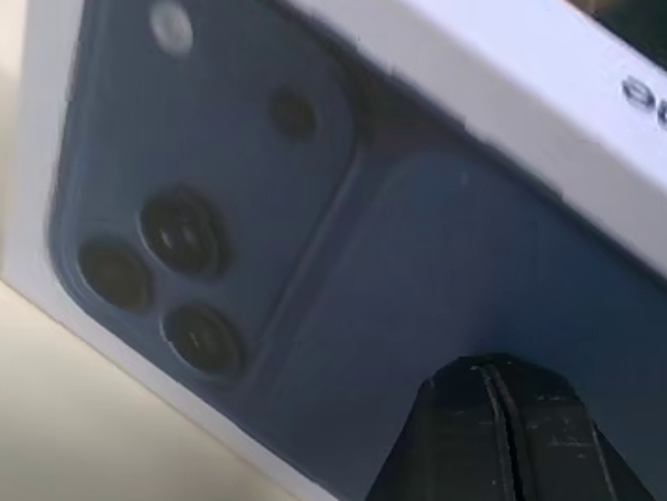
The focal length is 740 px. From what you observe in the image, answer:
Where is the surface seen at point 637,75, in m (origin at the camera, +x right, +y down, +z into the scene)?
(0.038, -0.022, 0.091)

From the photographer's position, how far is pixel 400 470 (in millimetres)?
69

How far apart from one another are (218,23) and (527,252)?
4.5 centimetres

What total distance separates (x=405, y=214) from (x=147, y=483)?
0.063 metres

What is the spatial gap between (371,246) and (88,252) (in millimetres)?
50

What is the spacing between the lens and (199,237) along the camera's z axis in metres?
0.108

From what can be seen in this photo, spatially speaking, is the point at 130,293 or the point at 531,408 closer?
the point at 531,408

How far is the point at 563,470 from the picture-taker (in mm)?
66

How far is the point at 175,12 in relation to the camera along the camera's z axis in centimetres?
9.3

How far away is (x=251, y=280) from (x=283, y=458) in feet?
0.114

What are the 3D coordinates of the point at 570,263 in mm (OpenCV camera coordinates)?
(28, 2, 84)

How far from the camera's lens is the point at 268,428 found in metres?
0.122

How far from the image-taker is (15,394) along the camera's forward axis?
12.0 centimetres

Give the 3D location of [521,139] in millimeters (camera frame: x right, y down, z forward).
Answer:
(21, -12, 81)

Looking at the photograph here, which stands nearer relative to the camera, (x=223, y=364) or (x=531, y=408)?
(x=531, y=408)

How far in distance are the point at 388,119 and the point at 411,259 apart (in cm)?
1.8

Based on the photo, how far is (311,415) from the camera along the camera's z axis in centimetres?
11.6

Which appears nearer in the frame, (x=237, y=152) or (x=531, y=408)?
(x=531, y=408)

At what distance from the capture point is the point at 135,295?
122 mm

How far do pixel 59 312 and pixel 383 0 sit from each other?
8.2 centimetres

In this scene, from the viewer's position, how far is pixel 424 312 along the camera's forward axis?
97 mm
